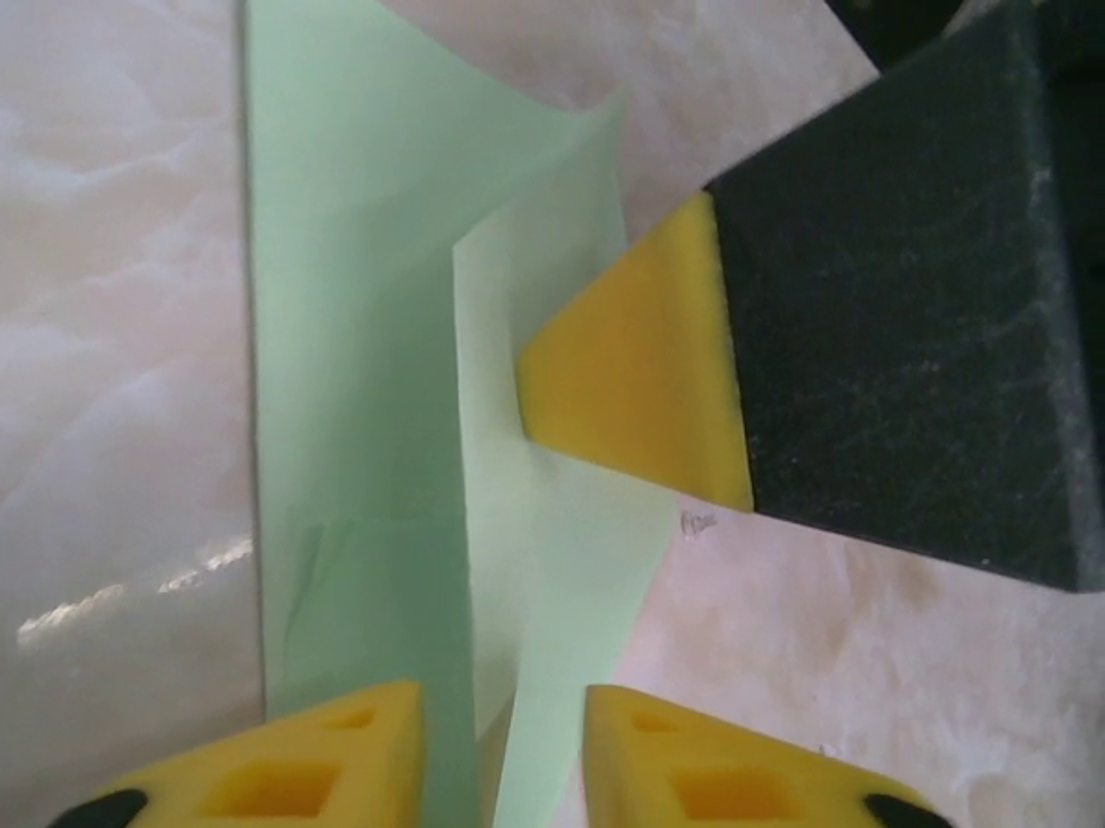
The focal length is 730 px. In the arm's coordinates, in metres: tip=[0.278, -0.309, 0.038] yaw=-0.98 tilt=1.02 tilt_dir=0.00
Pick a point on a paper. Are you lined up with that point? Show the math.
Paper: pixel (389, 147)
Spot straight below the gripper: (397, 714)
Offset right in the image ~ -0.009 m
Offset up in the image ~ 0.099 m
Image right, in the arm's axes = (cos(yaw), sin(yaw)) = (cos(-0.98), sin(-0.98)) = (0.557, -0.830)
Image up, in the arm's axes = (-sin(yaw), cos(yaw)) = (0.830, 0.557)
Move = offset right * image right + offset up * image up = -0.009 * (0.557, -0.830) + 0.099 * (0.830, 0.557) = (0.077, 0.063) m
Goal = tip + move = (0.278, -0.309) + (0.077, 0.063) = (0.355, -0.246) m
Distance to move = sqrt(0.077**2 + 0.063**2) = 0.099 m
Lined up (within 0.02 m)? 0.099 >= 0.02, so no
